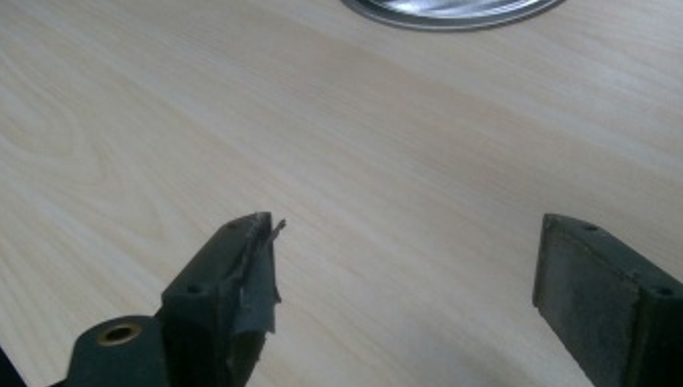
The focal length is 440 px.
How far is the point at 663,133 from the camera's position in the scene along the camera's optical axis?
164 mm

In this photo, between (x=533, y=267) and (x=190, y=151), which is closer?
(x=533, y=267)

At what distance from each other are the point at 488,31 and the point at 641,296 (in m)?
0.178

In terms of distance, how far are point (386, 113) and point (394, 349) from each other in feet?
0.335

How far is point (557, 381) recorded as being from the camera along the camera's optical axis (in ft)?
0.403

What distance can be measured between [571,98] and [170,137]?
178 millimetres

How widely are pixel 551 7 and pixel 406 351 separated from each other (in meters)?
0.182

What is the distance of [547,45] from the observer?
7.92 inches

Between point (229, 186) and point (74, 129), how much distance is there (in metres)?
0.097

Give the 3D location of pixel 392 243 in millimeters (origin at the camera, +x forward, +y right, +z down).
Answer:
(158, 18, 18)

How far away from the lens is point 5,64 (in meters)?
0.268

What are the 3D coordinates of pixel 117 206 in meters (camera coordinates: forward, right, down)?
(0.191, -0.094, 0.006)

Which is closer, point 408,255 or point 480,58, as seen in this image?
point 408,255

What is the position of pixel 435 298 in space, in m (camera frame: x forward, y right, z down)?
(0.144, 0.031, 0.035)

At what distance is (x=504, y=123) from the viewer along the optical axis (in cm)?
18.0

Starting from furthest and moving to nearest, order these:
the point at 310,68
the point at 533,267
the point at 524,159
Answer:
the point at 310,68, the point at 524,159, the point at 533,267

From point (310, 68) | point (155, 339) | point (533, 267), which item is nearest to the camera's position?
point (155, 339)

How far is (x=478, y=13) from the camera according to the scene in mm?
217

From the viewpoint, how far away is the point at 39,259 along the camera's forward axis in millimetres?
182

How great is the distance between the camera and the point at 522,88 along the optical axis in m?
0.189

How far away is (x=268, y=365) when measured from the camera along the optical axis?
0.463ft

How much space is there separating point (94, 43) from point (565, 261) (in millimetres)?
278
